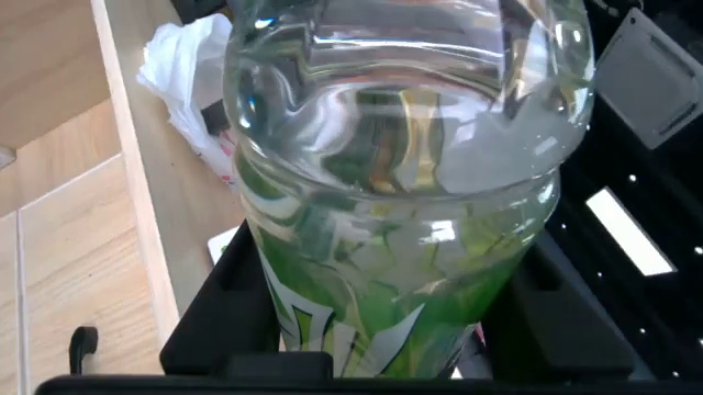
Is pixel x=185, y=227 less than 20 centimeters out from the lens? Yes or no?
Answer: no
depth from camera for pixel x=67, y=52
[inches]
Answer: Around 38.9 inches.
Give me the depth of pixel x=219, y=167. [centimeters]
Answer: Somewhere near 47.8 centimeters.
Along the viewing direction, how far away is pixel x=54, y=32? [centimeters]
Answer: About 94.1 centimeters.
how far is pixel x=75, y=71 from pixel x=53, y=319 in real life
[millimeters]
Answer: That's roughly 1062 millimeters.
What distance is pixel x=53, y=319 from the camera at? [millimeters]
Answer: Pixel x=53, y=319 sits about 265 millimeters away.
